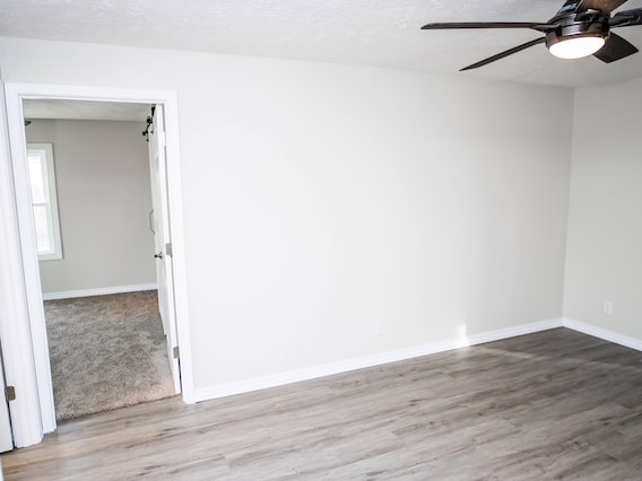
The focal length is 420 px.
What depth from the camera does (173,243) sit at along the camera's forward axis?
9.47 feet

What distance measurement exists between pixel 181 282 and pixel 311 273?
3.20ft

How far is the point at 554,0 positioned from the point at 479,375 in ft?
8.65

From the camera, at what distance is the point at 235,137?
2960 millimetres

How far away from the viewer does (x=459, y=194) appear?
379 centimetres

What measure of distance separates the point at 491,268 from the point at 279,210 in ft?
7.13

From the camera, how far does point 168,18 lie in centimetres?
220

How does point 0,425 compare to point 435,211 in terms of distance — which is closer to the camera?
point 0,425

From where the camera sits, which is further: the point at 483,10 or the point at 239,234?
the point at 239,234

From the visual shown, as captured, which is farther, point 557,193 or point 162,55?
point 557,193

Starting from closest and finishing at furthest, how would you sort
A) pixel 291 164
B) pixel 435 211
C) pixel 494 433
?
pixel 494 433 < pixel 291 164 < pixel 435 211

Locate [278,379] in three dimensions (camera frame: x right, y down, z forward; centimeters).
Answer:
(-33, 109, 329)

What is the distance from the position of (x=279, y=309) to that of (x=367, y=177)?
1.26 metres

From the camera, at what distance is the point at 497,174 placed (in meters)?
3.93

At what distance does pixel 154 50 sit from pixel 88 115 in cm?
316

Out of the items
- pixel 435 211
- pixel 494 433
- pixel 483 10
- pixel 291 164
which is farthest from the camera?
pixel 435 211

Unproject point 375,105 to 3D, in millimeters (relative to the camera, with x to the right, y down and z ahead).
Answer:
(433, -1069, 3356)

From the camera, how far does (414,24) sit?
7.77ft

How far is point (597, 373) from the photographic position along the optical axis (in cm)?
343

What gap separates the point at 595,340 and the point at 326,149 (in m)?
3.22

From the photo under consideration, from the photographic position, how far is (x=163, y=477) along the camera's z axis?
2266 mm

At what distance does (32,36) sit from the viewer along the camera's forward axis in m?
2.40

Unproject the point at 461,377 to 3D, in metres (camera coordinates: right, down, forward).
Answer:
(1.12, 1.10, 3.39)
